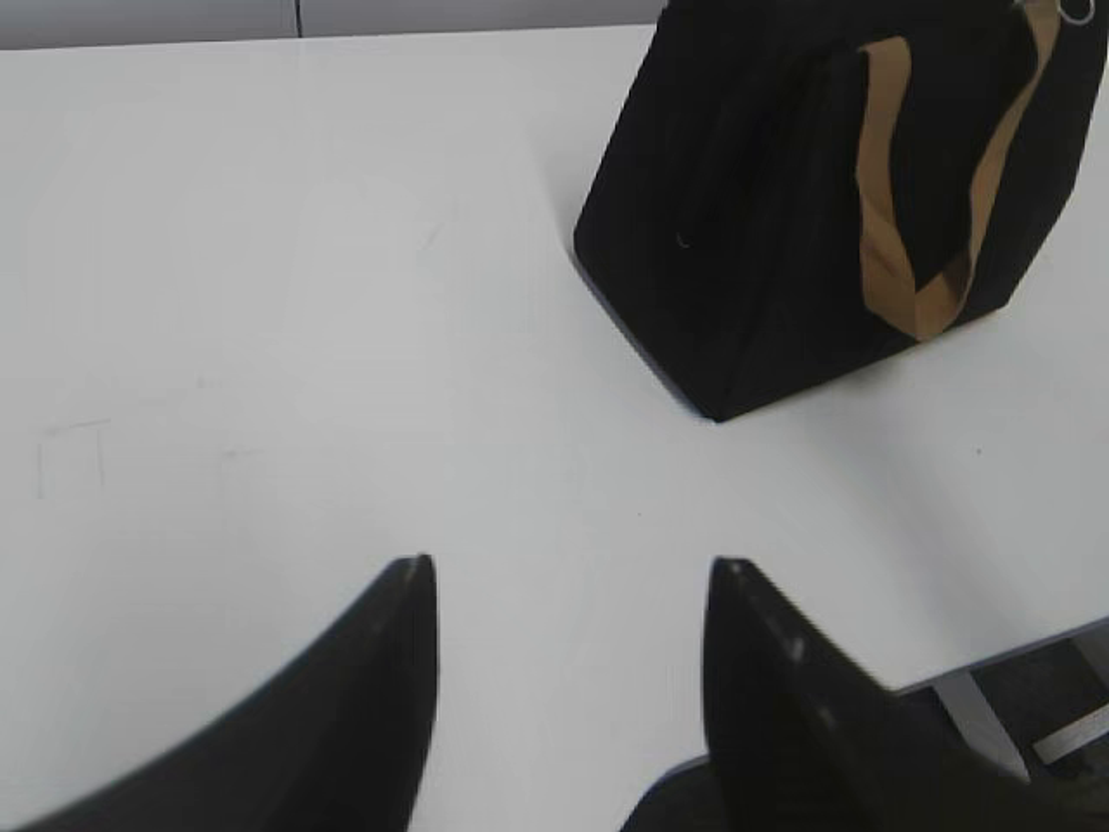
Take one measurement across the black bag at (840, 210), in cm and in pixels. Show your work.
Real size ≈ 23.6 cm
Edge pixels: (584, 210), (1061, 210)
Apparent size = 1061 − 584 = 477 px
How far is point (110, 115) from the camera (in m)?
0.529
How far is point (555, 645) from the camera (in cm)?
33.4
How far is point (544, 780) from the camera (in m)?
0.302
